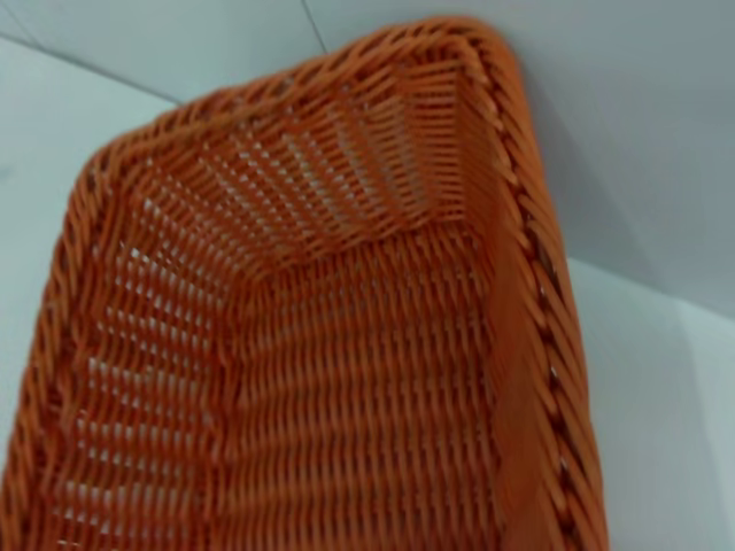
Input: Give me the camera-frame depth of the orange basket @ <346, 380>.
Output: Around 34.2 cm.
